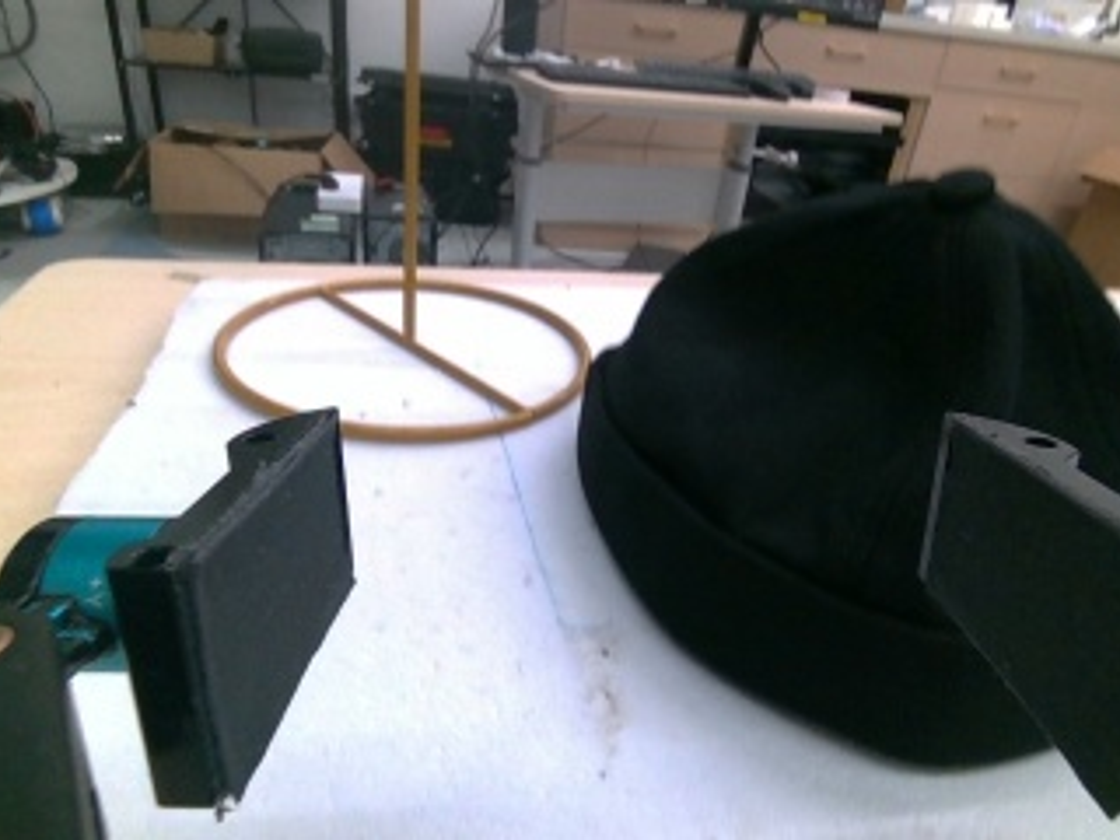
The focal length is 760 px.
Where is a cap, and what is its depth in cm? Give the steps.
Pixel: (890, 306)
Opposite edges: (720, 672), (1065, 254)
Size in the image = √((1065 - 720)² + (672 - 254)²) = 542 px
Real size ≈ 13.5 cm
Distance from the camera = focal length · real size / size in the image = 760 · 13.5 / 542 = 18.9 cm
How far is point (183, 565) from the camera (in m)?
0.065
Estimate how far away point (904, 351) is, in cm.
19.5
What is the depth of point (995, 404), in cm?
17.5
